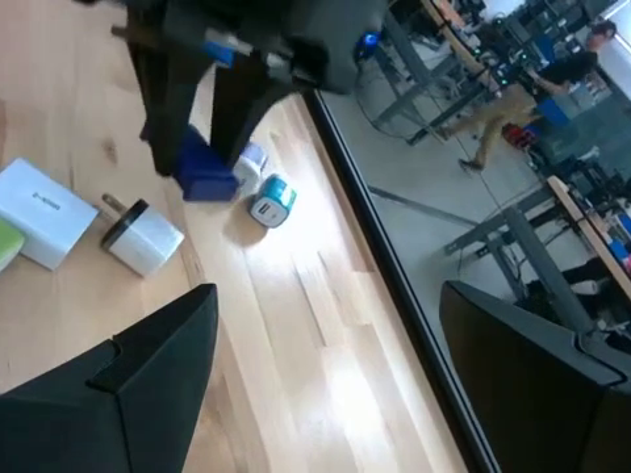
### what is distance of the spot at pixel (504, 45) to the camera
340.8cm

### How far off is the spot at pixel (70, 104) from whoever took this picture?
28.0cm

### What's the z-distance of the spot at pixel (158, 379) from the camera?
7.0cm

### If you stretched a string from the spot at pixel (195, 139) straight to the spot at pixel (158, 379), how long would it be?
20.4cm

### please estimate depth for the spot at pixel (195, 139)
25.2cm

